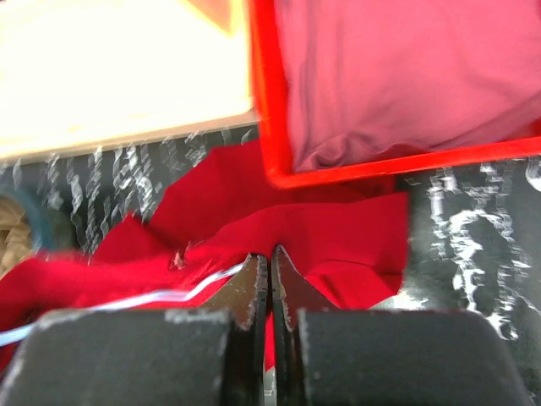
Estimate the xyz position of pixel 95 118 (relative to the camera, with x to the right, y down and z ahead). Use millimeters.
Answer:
(-279, -137, 514)

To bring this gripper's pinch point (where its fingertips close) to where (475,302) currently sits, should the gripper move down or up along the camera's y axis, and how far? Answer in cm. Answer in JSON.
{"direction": "down", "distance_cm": 8.2}

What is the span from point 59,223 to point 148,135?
0.210 metres

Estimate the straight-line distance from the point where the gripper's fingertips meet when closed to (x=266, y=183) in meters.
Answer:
0.267

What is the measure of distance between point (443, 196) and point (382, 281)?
4.42 inches

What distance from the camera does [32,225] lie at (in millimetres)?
455

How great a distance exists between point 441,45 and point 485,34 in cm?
3.8

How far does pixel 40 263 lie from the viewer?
0.253 meters

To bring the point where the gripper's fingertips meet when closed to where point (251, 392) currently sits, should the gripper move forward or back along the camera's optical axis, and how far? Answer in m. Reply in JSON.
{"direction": "back", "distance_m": 0.083}

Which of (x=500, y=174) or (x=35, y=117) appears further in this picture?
(x=35, y=117)

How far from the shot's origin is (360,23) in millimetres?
360

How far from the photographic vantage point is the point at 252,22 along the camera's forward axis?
34.1 cm

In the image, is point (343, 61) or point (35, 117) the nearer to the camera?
point (343, 61)

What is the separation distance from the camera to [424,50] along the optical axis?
13.35 inches

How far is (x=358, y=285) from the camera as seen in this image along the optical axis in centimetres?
34.2

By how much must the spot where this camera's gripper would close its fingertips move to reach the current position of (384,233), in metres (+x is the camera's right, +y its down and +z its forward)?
(0.113, 0.007, 0.185)

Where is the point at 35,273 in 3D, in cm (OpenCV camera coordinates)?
(-18.2, 5.1, 24.9)

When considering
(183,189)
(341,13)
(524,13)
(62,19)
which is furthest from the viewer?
(62,19)

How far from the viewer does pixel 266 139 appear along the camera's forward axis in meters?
0.337

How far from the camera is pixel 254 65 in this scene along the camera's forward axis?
1.125 feet

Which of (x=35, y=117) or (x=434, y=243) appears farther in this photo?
(x=35, y=117)

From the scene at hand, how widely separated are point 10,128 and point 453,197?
2.346 ft

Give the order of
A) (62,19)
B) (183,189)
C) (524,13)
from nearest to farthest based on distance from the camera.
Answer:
(524,13)
(183,189)
(62,19)

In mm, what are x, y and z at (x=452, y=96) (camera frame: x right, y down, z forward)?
(182, -113, 334)

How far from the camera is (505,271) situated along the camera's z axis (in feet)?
1.101

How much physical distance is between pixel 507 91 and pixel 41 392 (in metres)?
0.385

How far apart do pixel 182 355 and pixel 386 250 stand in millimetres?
336
